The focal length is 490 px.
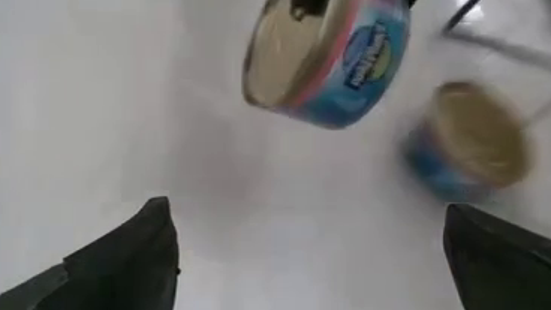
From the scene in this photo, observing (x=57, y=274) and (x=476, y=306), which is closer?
(x=57, y=274)

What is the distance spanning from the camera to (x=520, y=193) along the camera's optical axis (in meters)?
0.385

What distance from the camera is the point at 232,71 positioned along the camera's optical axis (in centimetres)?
34.9

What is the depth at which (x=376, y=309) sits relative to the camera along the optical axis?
0.942ft

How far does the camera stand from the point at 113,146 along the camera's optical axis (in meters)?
0.285

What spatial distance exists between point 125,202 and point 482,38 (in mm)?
393

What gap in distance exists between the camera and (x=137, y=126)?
298mm

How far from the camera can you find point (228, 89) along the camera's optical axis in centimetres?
33.8

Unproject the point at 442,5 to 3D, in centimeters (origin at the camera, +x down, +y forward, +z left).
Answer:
(-15.5, 49.7, -17.2)

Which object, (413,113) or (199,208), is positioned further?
(413,113)

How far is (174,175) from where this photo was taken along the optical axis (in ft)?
0.946

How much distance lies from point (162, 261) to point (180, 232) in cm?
18.2

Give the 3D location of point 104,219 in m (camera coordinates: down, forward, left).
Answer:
(0.034, 0.260, 0.092)

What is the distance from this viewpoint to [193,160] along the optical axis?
0.299 metres

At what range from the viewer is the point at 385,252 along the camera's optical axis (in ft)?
1.020

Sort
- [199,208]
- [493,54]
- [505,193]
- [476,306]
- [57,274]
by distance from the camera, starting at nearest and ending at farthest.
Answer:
[57,274] < [476,306] < [199,208] < [505,193] < [493,54]

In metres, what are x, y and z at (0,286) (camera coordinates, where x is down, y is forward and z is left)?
(0.062, 0.226, 0.128)

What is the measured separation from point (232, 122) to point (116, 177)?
0.087 metres

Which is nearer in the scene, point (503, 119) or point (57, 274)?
point (57, 274)

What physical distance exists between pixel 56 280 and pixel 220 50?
30.3 cm

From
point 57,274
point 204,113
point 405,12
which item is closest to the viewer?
point 57,274

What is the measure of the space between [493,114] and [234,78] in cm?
18.9

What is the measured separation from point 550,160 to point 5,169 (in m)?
0.416
